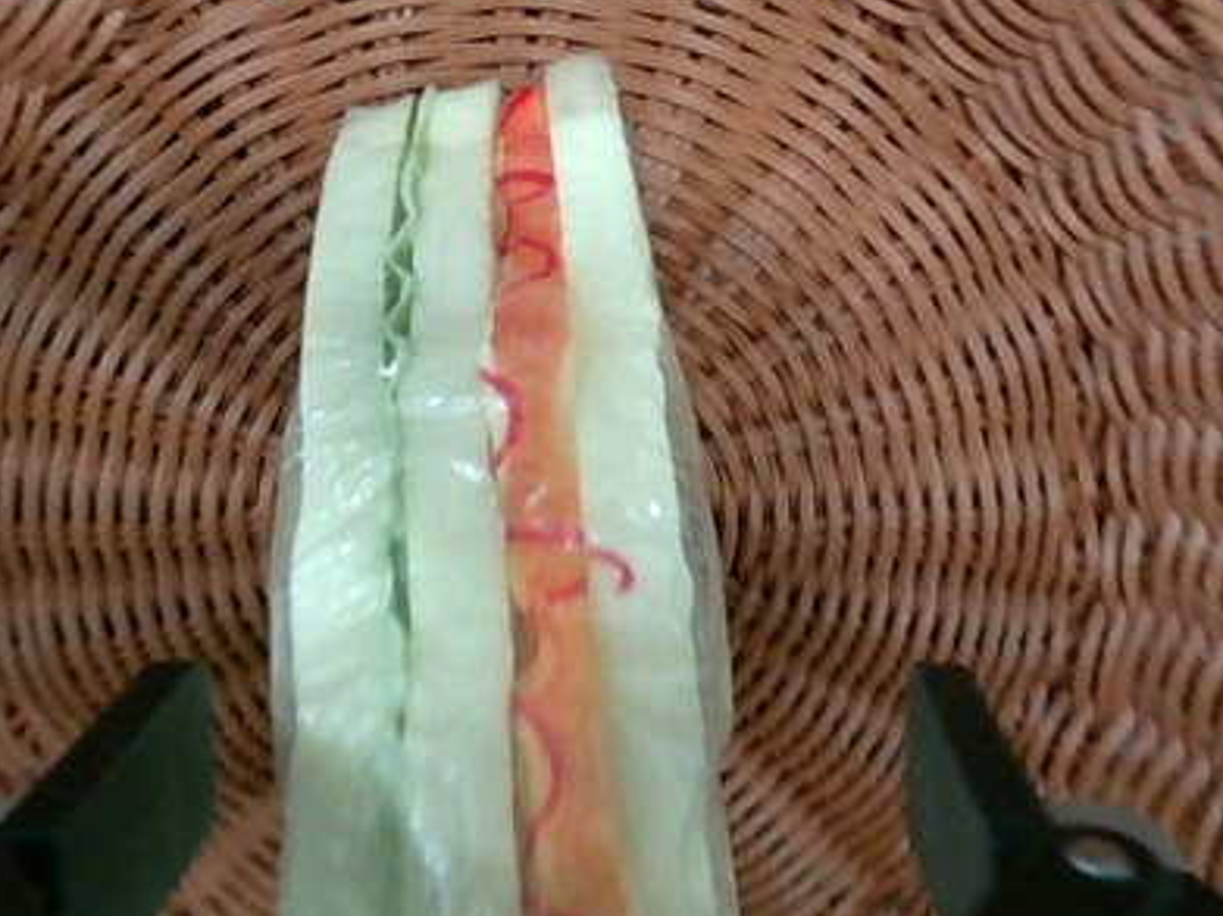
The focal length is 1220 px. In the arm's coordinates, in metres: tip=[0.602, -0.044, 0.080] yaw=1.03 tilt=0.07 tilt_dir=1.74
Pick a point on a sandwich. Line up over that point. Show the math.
Sandwich: pixel (495, 658)
Spot straight below the gripper: (569, 685)
Gap right in the image ≈ -0.007 m
Gap up in the image ≈ 0.016 m
Image right, in the arm's axes = (cos(yaw), sin(yaw)) = (cos(1.03), sin(1.03)) = (0.515, 0.857)
Image up, in the arm's axes = (-sin(yaw), cos(yaw)) = (-0.857, 0.515)
Move = gap right * image right + gap up * image up = -0.007 * (0.515, 0.857) + 0.016 * (-0.857, 0.515) = (-0.017, 0.002) m
Goal = tip + move = (0.602, -0.044) + (-0.017, 0.002) = (0.585, -0.042) m
Distance to move = sqrt((-0.017)^2 + 0.002^2) = 0.017 m
Lined up before the move (within 0.02 m)? 0.017 < 0.02, so yes
